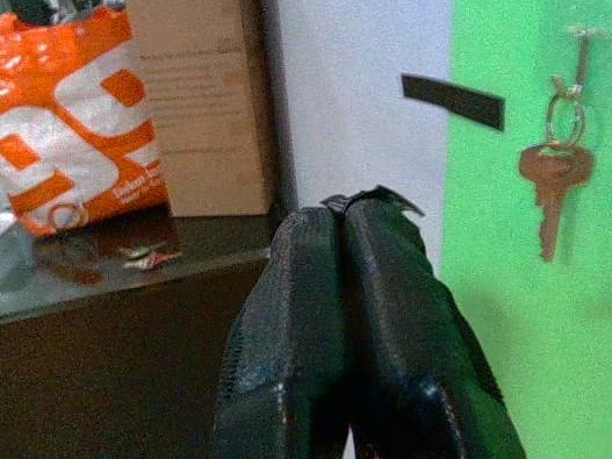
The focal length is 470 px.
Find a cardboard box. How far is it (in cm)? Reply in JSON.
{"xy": [198, 74], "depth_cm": 68.6}
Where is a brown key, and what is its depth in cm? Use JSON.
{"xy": [554, 181], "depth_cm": 20.1}
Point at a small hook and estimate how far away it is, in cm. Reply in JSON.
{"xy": [582, 38], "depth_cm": 18.2}
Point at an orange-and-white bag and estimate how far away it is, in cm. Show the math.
Location: (58, 134)
Edge pixels: (37, 27), (82, 224)
Size in the image = √((82 − 37)² + (224 − 27)²) = 202 px
Real size ≈ 31.2 cm
Depth = focal length × real size / size in the image = 470 × 31.2 / 202 = 72.6 cm
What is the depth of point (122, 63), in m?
0.72
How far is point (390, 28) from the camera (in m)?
0.34
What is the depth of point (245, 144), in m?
0.71
